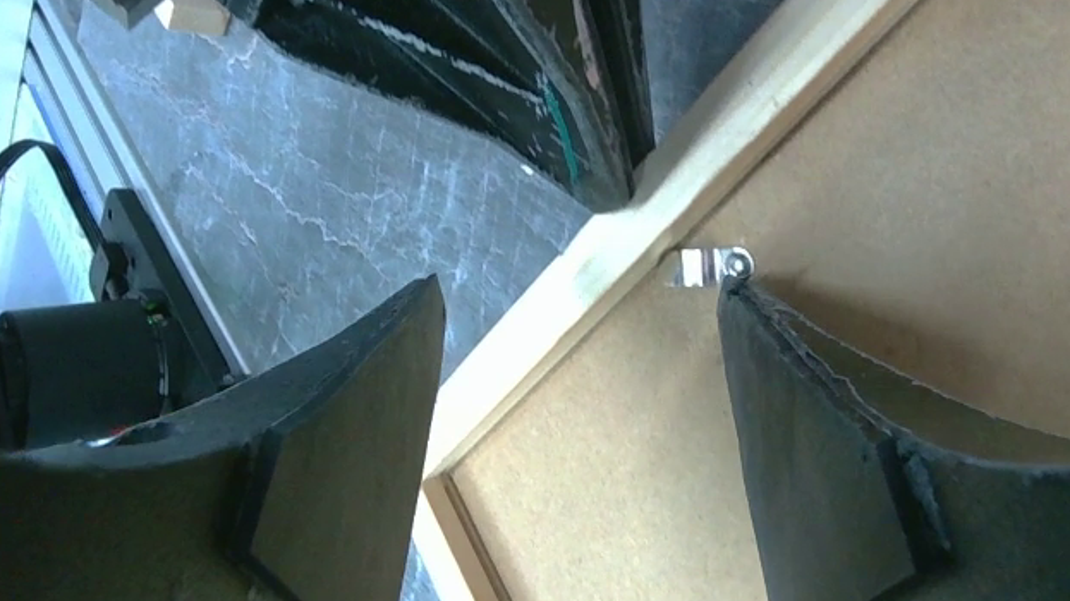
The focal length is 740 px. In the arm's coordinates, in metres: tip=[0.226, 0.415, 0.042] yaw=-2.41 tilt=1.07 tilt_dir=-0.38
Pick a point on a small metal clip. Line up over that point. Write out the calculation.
Small metal clip: at (706, 267)
Going straight down, the gripper lands at: (635, 287)
Offset right in the picture: about 0.017 m
Offset up in the picture: about 0.005 m
Picture right, in the arm's axes = (cos(yaw), sin(yaw)) = (cos(-2.41), sin(-2.41)) = (-0.744, -0.668)
Picture up, in the arm's axes = (-sin(yaw), cos(yaw)) = (0.668, -0.744)
Move = offset right * picture right + offset up * picture up = 0.017 * (-0.744, -0.668) + 0.005 * (0.668, -0.744) = (-0.009, -0.015) m
New position = tip + move = (0.226, 0.415) + (-0.009, -0.015) = (0.217, 0.400) m
Length of the move = sqrt((-0.009)^2 + (-0.015)^2) = 0.017 m
Lined up before the move (within 0.02 m)? 0.017 < 0.02, so yes
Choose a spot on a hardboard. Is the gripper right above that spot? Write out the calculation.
Hardboard: at (1029, 215)
Going straight down, the gripper lands at: (635, 287)
Offset right in the picture: about 0.076 m
Offset up in the picture: about 0.016 m
Picture right, in the arm's axes = (cos(yaw), sin(yaw)) = (cos(-2.41), sin(-2.41)) = (-0.744, -0.668)
Picture up, in the arm's axes = (-sin(yaw), cos(yaw)) = (0.668, -0.744)
Move = offset right * picture right + offset up * picture up = 0.076 * (-0.744, -0.668) + 0.016 * (0.668, -0.744) = (-0.046, -0.063) m
New position = tip + move = (0.226, 0.415) + (-0.046, -0.063) = (0.180, 0.352) m
Length of the move = sqrt((-0.046)^2 + (-0.063)^2) = 0.078 m
Lined up (within 0.02 m)? 0.078 >= 0.02, so no
